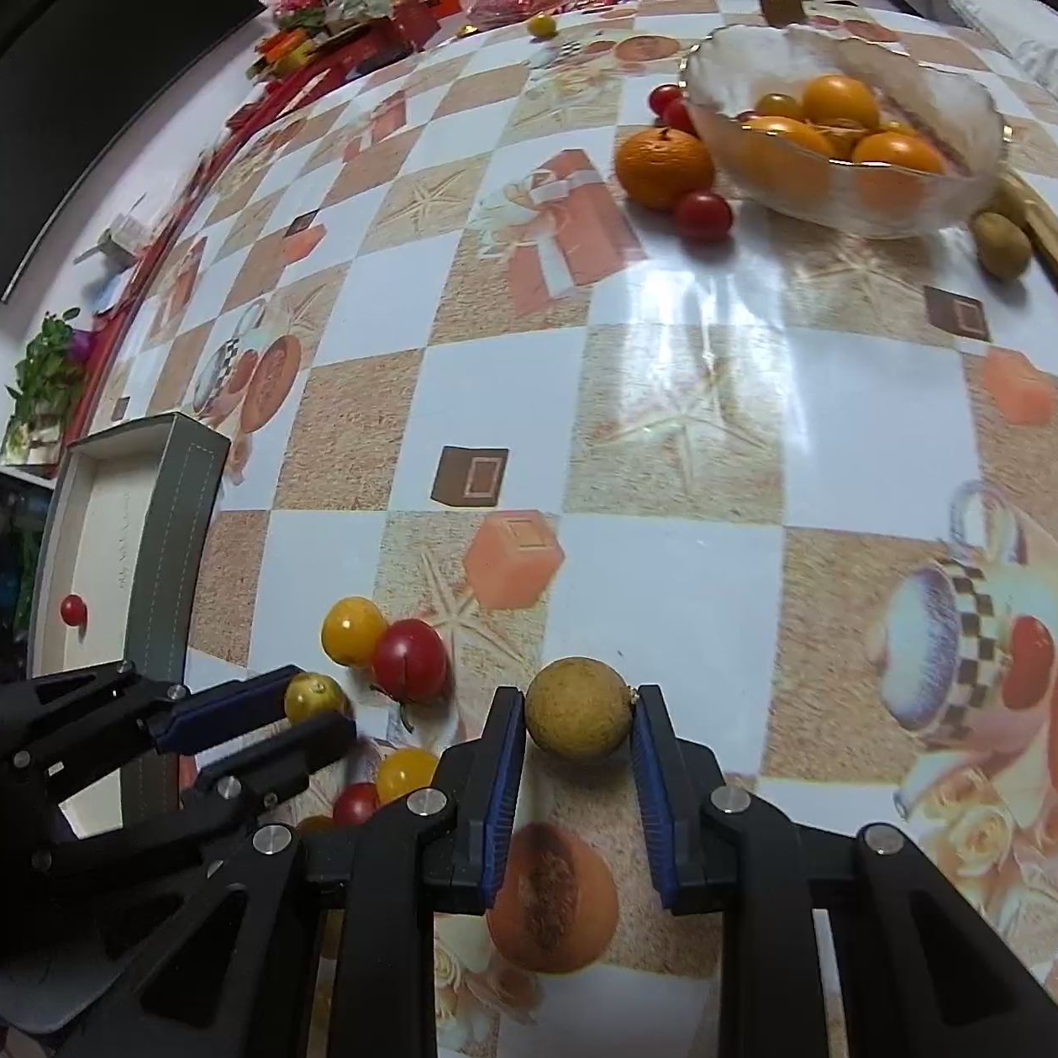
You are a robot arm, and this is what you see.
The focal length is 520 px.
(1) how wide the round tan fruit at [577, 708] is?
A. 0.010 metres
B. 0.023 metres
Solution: B
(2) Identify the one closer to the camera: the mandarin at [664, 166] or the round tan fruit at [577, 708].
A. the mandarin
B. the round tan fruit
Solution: B
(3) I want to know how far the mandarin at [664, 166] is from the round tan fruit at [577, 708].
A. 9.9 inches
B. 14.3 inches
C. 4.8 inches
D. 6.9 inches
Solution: D
